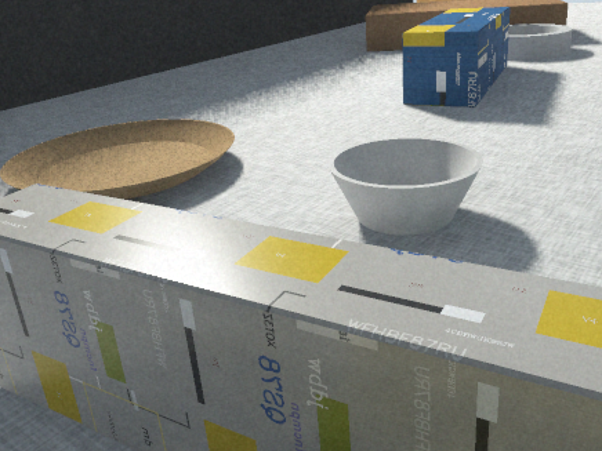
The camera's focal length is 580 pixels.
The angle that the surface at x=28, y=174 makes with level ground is 34 deg.
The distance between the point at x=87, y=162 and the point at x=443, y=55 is 264 mm.
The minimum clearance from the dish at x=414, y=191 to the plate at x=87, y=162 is 80 mm.
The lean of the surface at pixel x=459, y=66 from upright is 0 deg.
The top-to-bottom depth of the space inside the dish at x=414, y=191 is 22 mm.
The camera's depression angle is 25 deg.
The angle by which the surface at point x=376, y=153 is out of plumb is 24 deg.
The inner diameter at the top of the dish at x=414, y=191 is 63 mm.
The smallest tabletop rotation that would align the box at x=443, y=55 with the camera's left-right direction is 64 deg.
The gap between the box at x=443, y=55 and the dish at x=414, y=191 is 164 mm.
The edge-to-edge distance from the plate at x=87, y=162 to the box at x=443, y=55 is 152 mm.
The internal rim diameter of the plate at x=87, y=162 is 135 mm.
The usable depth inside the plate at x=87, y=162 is 11 mm.
